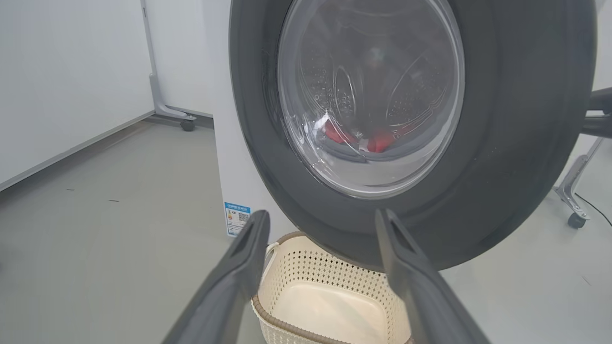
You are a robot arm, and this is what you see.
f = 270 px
### Please report the distance between the lens and the point at (93, 156). Report lengths in cm. Use a full sentence.
In this image, the depth of the point at (93, 156) is roughly 98.6 cm.

### Which of the point at (397, 337) and the point at (35, 209) is at the front, depth-wise? Use a full sentence.
Between the point at (35, 209) and the point at (397, 337), the nearer to the camera turns out to be the point at (397, 337).

### the depth at the point at (168, 35) (cm)? Use a full sentence.
Relative to the camera, the point at (168, 35) sits at a depth of 108.1 cm.

### What's the z-distance of the point at (44, 112) from the camera (cm)? Use a full sentence.
In this image, the depth of the point at (44, 112) is roughly 77.3 cm.

### What's the distance to the point at (355, 15) from the camera position (cm)? Use a full sentence.
The image puts the point at (355, 15) at a depth of 42.0 cm.

### I want to know how far the point at (512, 322) is from the camera. Report lengths in cm. Use a full sentence.
The z-distance from the camera to the point at (512, 322) is 57.2 cm.

